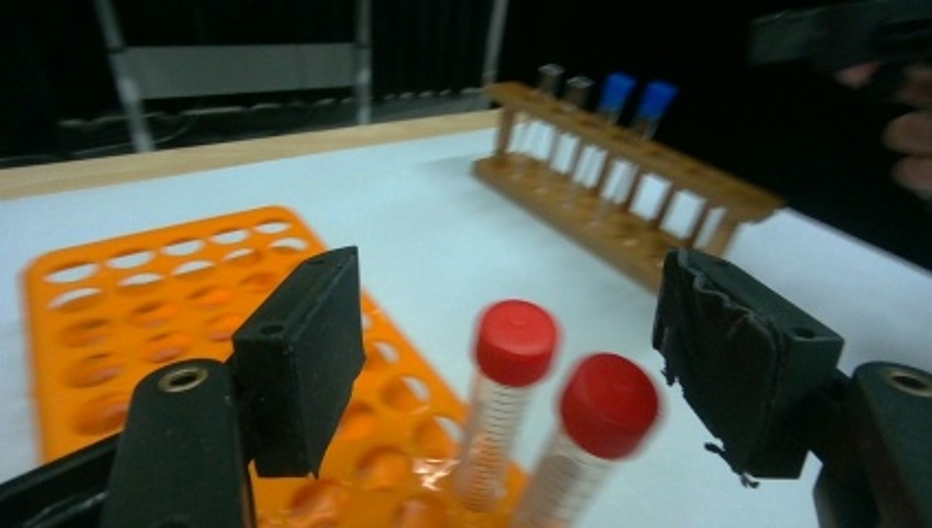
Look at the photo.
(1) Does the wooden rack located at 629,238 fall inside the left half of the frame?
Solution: no
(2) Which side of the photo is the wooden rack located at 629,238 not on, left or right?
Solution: left
